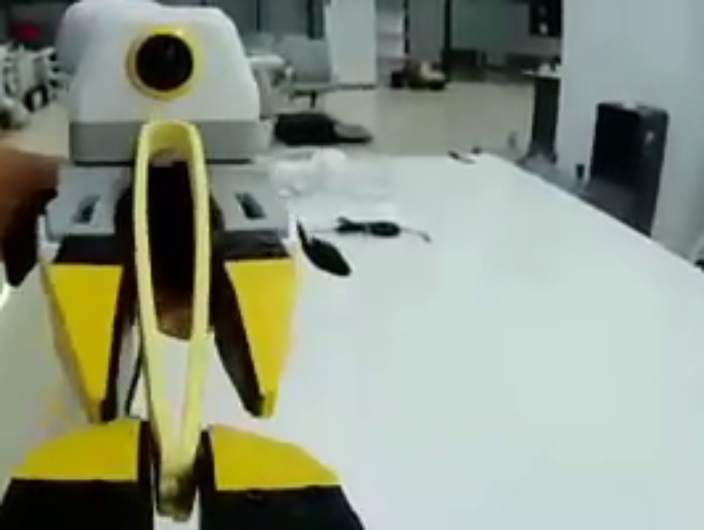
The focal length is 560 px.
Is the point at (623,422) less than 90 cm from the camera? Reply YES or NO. YES.
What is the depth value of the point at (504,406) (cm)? 72.8 cm, roughly.
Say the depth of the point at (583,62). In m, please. Depth: 2.946 m.
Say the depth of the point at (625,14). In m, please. The point at (625,14) sits about 2.555 m away.
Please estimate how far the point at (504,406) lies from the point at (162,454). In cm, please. My estimate is 68.6 cm.
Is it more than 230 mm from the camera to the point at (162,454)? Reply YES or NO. NO.
